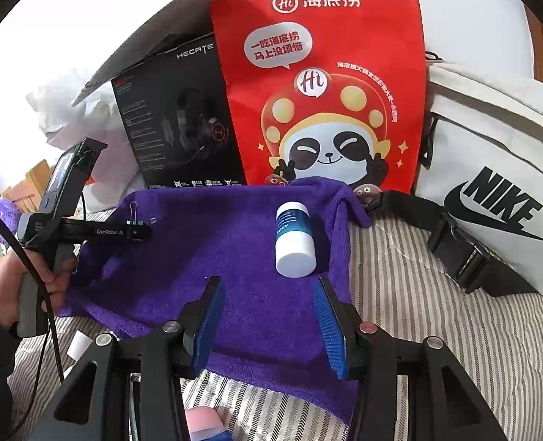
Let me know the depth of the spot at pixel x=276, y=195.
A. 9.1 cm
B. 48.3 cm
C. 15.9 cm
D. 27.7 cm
D. 27.7 cm
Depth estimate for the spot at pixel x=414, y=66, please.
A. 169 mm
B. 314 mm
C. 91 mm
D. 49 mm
A. 169 mm
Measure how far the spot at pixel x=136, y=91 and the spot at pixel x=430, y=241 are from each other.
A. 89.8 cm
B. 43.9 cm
B. 43.9 cm
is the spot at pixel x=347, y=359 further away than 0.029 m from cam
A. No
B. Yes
B. Yes
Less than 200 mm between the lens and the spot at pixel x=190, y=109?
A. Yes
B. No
B. No
